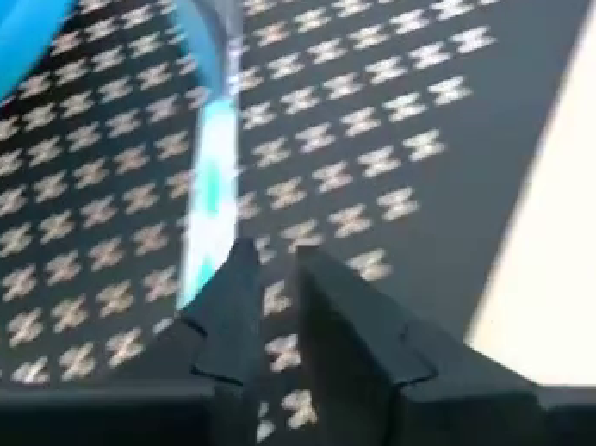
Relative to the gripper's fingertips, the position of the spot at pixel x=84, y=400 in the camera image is lower.
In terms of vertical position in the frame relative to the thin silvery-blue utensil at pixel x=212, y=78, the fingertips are further down.
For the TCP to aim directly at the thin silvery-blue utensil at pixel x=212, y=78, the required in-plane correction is 12 millimetres to the left and 29 millimetres up.
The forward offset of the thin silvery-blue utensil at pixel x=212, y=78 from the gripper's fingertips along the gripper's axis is 41 millimetres.
